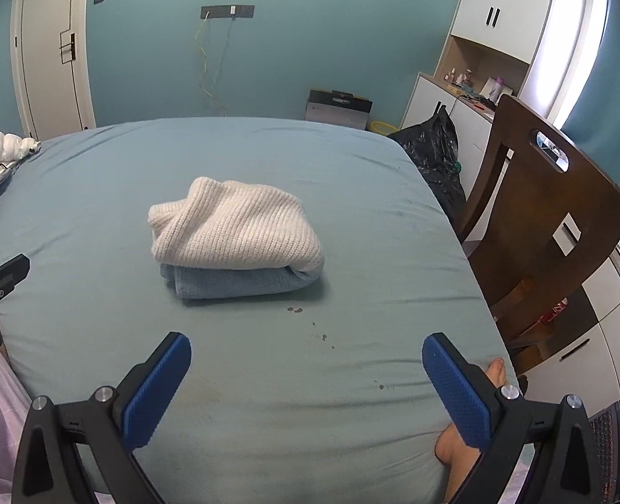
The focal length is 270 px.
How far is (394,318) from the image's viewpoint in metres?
0.503

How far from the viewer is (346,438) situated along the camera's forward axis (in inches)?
13.53

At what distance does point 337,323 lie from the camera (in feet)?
1.558

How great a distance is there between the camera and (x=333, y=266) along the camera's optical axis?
55.6 cm

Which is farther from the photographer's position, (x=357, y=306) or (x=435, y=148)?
(x=435, y=148)

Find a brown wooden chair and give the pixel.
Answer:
(545, 222)

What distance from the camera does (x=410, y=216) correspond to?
28.68 inches

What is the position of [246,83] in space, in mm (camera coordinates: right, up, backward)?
(-429, 1155, -1580)

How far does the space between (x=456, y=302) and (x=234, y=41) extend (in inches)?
73.69

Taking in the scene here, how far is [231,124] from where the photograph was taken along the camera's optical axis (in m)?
0.925

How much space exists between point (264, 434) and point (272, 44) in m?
1.942

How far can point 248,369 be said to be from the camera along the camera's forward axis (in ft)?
1.292

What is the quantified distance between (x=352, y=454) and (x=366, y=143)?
3.310 feet

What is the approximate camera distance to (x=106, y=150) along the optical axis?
0.714m

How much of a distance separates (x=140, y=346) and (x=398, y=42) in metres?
2.106

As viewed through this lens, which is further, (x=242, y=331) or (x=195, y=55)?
(x=195, y=55)

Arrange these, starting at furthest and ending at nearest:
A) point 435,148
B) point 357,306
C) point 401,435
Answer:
1. point 435,148
2. point 357,306
3. point 401,435

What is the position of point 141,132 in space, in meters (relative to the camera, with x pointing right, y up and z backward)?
(-0.633, 0.454, -0.812)

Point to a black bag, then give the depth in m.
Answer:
[434,142], 1.251 m
